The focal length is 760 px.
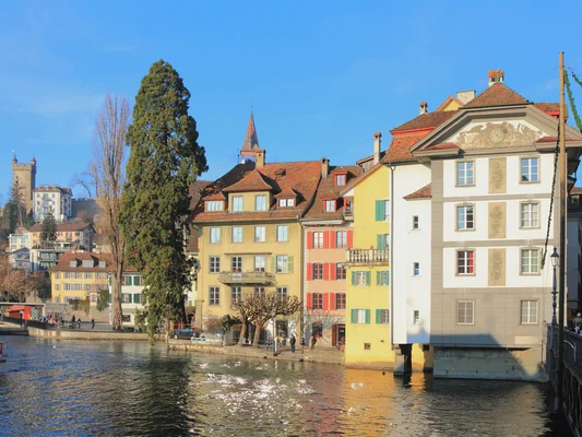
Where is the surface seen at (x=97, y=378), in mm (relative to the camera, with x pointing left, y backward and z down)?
(11034, -43405, 9134)

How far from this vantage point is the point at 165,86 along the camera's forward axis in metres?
67.5

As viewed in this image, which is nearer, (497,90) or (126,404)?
(126,404)

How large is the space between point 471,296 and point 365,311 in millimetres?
8995

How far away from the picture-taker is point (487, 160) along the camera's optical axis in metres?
41.7

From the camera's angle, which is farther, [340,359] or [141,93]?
[141,93]

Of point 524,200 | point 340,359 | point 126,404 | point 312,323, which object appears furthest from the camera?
point 312,323

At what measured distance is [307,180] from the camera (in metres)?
67.0

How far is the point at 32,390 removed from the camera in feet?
128

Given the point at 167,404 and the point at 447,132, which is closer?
the point at 167,404

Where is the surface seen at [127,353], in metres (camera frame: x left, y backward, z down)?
(12.53, -58.11, 10.32)

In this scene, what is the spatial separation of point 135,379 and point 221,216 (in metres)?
25.2

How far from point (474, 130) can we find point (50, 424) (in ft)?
86.5

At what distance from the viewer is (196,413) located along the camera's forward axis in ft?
107

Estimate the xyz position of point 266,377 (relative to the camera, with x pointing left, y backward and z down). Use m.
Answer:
(1.39, -43.99, 9.22)

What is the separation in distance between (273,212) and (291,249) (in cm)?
349

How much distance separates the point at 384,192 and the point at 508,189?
32.3ft

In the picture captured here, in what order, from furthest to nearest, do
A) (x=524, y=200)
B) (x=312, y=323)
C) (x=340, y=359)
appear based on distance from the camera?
(x=312, y=323)
(x=340, y=359)
(x=524, y=200)

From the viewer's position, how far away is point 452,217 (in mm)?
42099

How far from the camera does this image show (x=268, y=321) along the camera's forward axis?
62.8 m

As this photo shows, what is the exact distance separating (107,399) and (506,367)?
2116cm

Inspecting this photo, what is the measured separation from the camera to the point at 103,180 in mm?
73067

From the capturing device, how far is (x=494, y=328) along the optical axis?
41383mm
